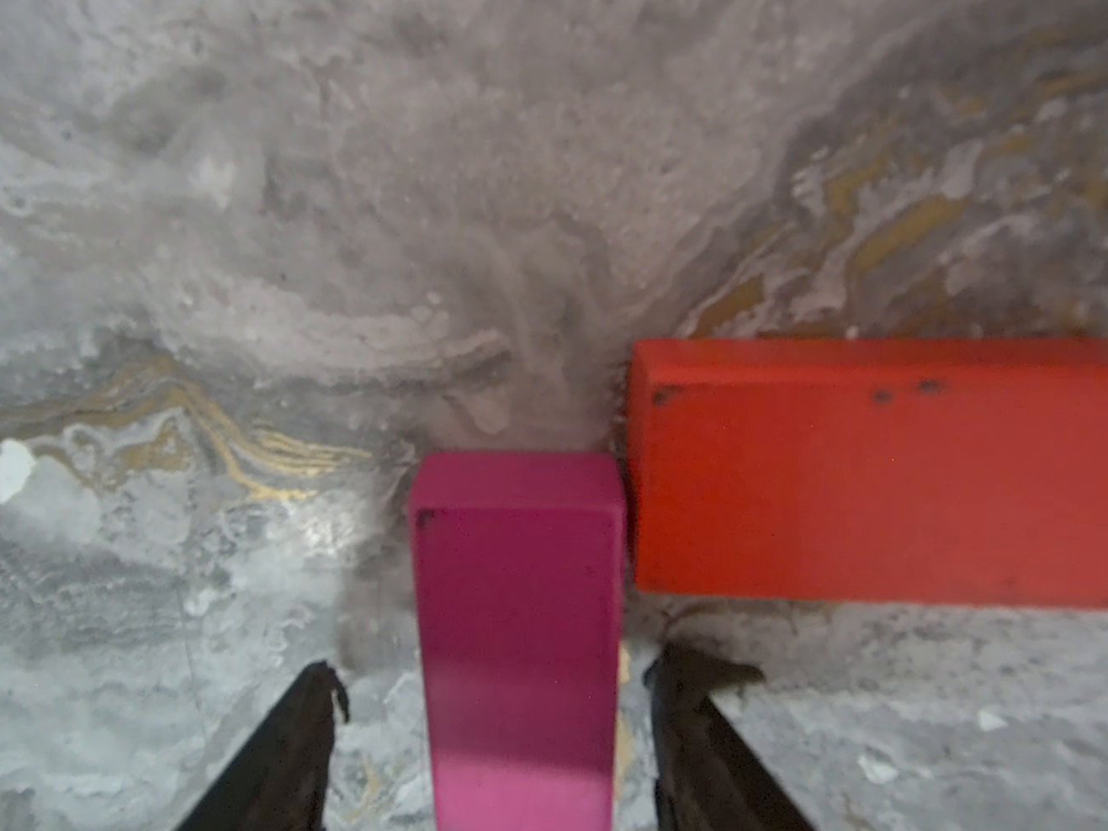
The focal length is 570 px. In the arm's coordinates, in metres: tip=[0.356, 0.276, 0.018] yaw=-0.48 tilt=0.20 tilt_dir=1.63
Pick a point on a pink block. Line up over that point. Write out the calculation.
Pink block: pixel (515, 516)
Going straight down, the gripper lands at: (500, 698)
Gap right in the picture ≈ 0.003 m
Gap up in the picture ≈ 0.039 m
Picture right, in the arm's axes = (cos(yaw), sin(yaw)) = (cos(-0.48), sin(-0.48)) = (0.887, -0.462)
Picture up, in the arm's axes = (-sin(yaw), cos(yaw)) = (0.462, 0.887)
Move = gap right × picture right + gap up × picture up = 0.003 × (0.887, -0.462) + 0.039 × (0.462, 0.887) = (0.021, 0.033) m
New position = tip + move = (0.356, 0.276) + (0.021, 0.033) = (0.377, 0.309) m
Length of the move = √(0.021² + 0.033²) = 0.039 m
Lined up before the move (within 0.02 m)? 0.039 ≥ 0.02, so no
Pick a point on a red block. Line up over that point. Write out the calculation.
Red block: pixel (879, 471)
Going straight down, the gripper lands at: (500, 698)
Gap right in the picture ≈ 0.044 m
Gap up in the picture ≈ 0.047 m
Picture right, in the arm's axes = (cos(yaw), sin(yaw)) = (cos(-0.48), sin(-0.48)) = (0.887, -0.462)
Picture up, in the arm's axes = (-sin(yaw), cos(yaw)) = (0.462, 0.887)
Move = gap right × picture right + gap up × picture up = 0.044 × (0.887, -0.462) + 0.047 × (0.462, 0.887) = (0.061, 0.021) m
New position = tip + move = (0.356, 0.276) + (0.061, 0.021) = (0.417, 0.297) m
Length of the move = √(0.061² + 0.021²) = 0.065 m
Lined up before the move (within 0.02 m)? 0.065 ≥ 0.02, so no
